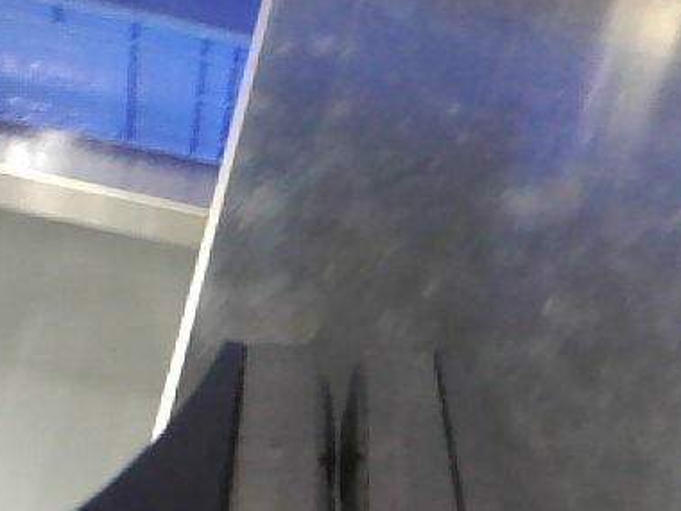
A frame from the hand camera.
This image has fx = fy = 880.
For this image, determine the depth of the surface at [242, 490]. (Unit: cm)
8.9 cm
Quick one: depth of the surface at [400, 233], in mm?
329 mm
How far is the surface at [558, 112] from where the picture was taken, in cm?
39.6 cm
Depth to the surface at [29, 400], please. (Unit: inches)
43.5 in
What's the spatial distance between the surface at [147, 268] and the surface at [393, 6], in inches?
35.8 in
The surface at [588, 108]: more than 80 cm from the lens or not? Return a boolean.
False
